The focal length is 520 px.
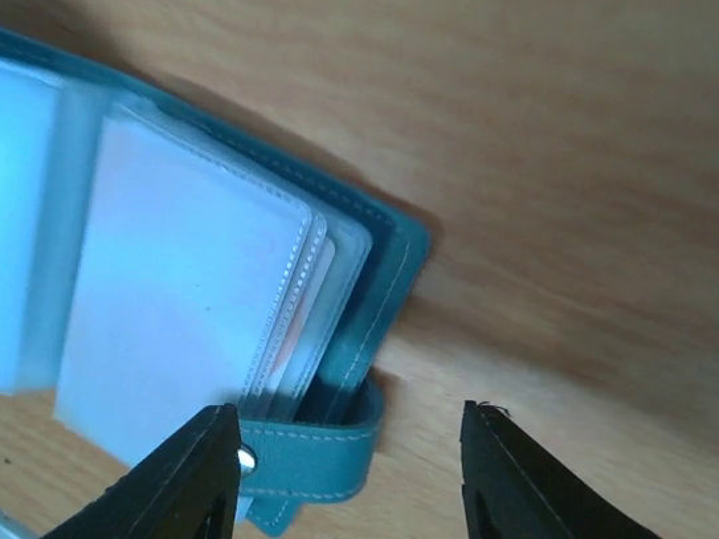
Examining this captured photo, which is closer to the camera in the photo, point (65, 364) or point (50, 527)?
point (65, 364)

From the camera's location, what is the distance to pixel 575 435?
11.4 centimetres

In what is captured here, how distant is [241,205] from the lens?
0.110m

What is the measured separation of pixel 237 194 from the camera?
11.0cm

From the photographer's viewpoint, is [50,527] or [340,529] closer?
[340,529]

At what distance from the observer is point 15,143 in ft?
0.367

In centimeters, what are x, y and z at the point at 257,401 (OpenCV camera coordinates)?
(-2.4, 3.1, 12.3)

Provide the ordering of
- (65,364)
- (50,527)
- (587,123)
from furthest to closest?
(50,527) > (65,364) > (587,123)

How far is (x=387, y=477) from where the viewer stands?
135mm

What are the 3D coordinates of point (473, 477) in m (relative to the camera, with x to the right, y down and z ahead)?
(0.020, 0.037, 0.094)

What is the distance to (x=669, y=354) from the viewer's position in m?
0.103

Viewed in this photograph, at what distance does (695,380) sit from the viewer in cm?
10.3

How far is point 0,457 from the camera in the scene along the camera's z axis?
0.630 ft

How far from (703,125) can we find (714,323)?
0.037 metres

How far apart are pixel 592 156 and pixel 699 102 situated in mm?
19

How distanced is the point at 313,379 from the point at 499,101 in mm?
71

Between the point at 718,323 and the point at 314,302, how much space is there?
0.078m

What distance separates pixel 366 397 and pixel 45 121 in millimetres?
95

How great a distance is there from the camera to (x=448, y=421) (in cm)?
12.4

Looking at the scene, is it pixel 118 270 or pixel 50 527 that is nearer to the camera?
pixel 118 270

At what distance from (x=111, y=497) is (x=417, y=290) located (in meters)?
0.072

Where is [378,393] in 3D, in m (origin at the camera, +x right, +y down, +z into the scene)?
(0.004, 0.029, 0.124)

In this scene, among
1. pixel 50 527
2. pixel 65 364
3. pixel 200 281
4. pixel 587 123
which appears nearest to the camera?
pixel 587 123
